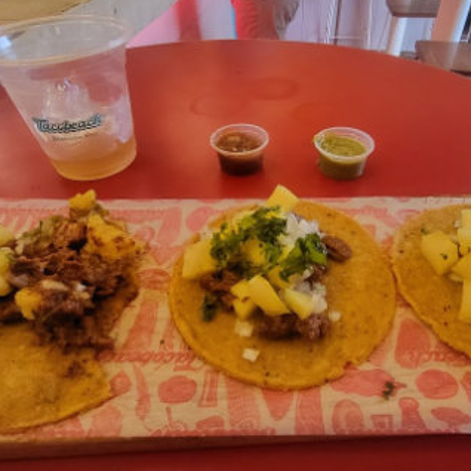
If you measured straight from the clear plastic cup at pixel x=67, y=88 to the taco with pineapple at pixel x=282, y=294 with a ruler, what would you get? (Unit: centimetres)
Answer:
The clear plastic cup at pixel x=67, y=88 and the taco with pineapple at pixel x=282, y=294 are 20.6 centimeters apart.
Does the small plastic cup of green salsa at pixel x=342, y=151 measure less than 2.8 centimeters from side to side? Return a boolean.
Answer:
False
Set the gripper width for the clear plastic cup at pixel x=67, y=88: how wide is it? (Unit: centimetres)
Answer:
The estimated width of the clear plastic cup at pixel x=67, y=88 is 9.1 centimeters.
